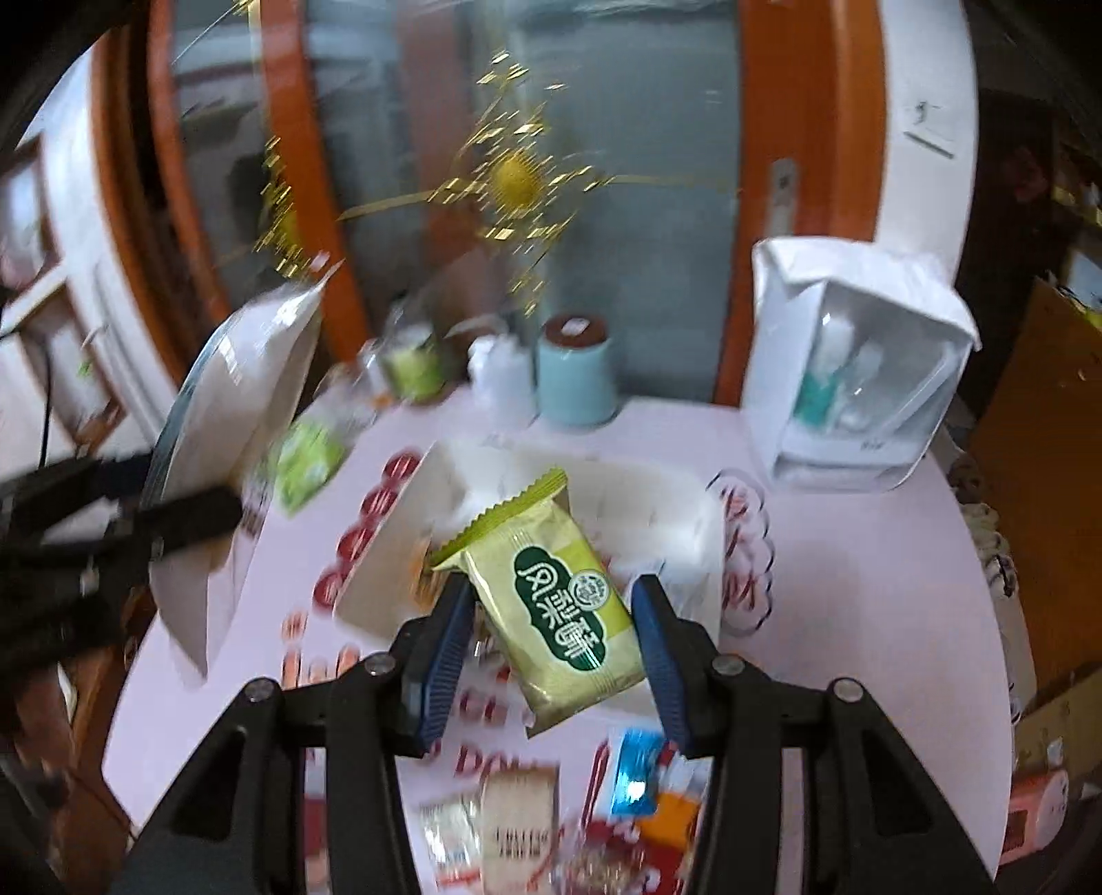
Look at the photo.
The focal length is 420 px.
> gripper aperture needed for the teal canister in meters?
Approximately 0.101 meters
> Which has more distance from the camera: the white bin or the blue sachet?
The white bin
> Given the white box and the green pack, return the one farther from the camera.
The white box
> Quick question, how long is the teal canister in meters?
Approximately 0.158 meters
> What is the distance between the blue sachet at (638, 772) and the teal canister at (576, 372), measured point to point in meters?
Approximately 0.452 meters
